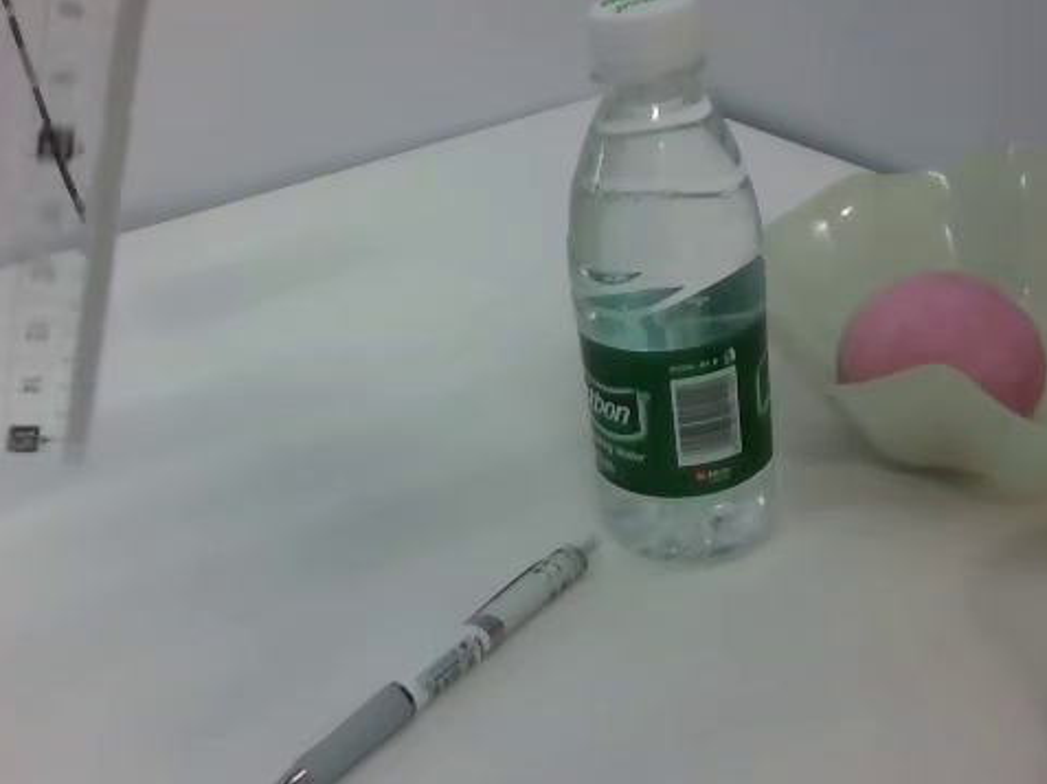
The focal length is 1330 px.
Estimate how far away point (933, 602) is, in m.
0.410
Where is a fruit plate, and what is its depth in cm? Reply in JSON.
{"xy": [1030, 205], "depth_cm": 54.6}
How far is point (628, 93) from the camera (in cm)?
38.1
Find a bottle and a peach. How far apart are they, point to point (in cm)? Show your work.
Bottle: at (668, 304), depth ≈ 39.7 cm
Peach: at (942, 343), depth ≈ 44.1 cm
Difference across the image ≈ 9.8 cm
Depth difference = 44.1 − 39.7 = 4.4 cm
Total distance = √(difference across the image² + depth difference²) = √(9.8² + 4.4²) = 10.7 cm
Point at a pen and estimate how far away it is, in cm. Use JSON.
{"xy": [426, 677], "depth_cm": 40.4}
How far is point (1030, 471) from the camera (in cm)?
42.5
